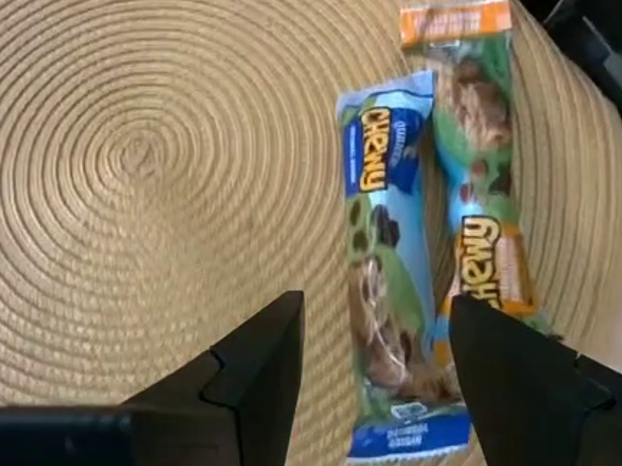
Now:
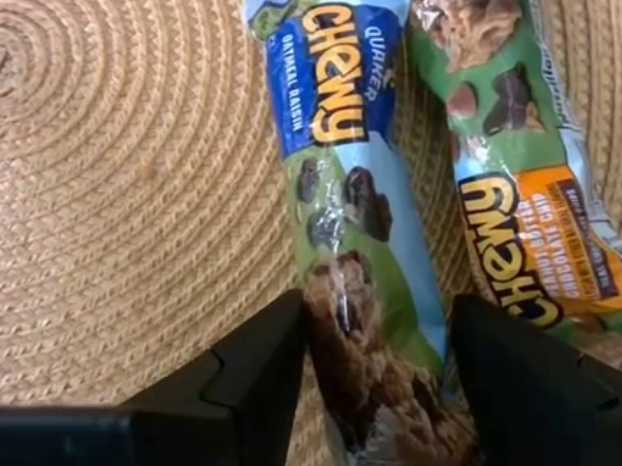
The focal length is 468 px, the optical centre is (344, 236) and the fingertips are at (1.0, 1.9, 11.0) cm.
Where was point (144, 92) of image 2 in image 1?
[243, 170]
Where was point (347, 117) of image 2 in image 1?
[377, 176]
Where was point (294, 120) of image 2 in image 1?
[351, 177]
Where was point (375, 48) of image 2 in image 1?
[398, 134]
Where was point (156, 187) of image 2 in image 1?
[253, 234]
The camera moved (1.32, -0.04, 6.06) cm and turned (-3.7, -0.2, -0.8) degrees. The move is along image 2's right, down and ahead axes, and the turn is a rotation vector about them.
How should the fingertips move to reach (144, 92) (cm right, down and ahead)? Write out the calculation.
In image 1: (243, 170)
Lens distortion: small
Without the rotation = (243, 170) rotated by (3.7, 0.2, 0.8) degrees = (245, 137)
Disparity in x = 245 − 144 = 101 px
Pixels from centre = 245 − 344 = -99 px
Depth = (focal length × move right − pixels from centre × move ahead) ÷ disparity = (468 × 1.32 − (-99) × 6.06) ÷ 101 = (617.76 − (-599.94)) ÷ 101 = 1217.7 ÷ 101 = 12.1 cm
Right of the camera = (x − centre x) × depth ÷ focal length = (144 − 344) × 12.1 ÷ 468 = -5.2 cm
Down from the camera = (y − centre y) × depth ÷ focal length = (92 − 236) × 12.1 ÷ 468 = -3.7 cm
From the fingertips = (right, down, depth) − fingertips = (-5.2, -3.7, 12.1) − (1.0, 1.9, 11.0) = (-6.2, -5.6, 1.1) cm
Between the fingers? no
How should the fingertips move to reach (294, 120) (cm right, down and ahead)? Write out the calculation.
In image 1: (351, 177)
Lens distortion: small
Without the rotation = (351, 177) rotated by (3.7, 0.2, 0.8) degrees = (354, 146)
Disparity in x = 354 − 294 = 60 px
Pixels from centre = 354 − 344 = 10 px
Depth = (focal length × move right − pixels from centre × move ahead) ÷ disparity = (468 × 1.32 − 10 × 6.06) ÷ 60 = (617.76 − 60.6) ÷ 60 = 557.16 ÷ 60 = 9.3 cm
Right of the camera = (x − centre x) × depth ÷ focal length = (294 − 344) × 9.3 ÷ 468 = -1.0 cm
Down from the camera = (y − centre y) × depth ÷ focal length = (120 − 236) × 9.3 ÷ 468 = -2.3 cm
From the fingertips = (right, down, depth) − fingertips = (-1.0, -2.3, 9.3) − (1.0, 1.9, 11.0) = (-2.0, -4.2, -1.7) cm
Between the fingers? no
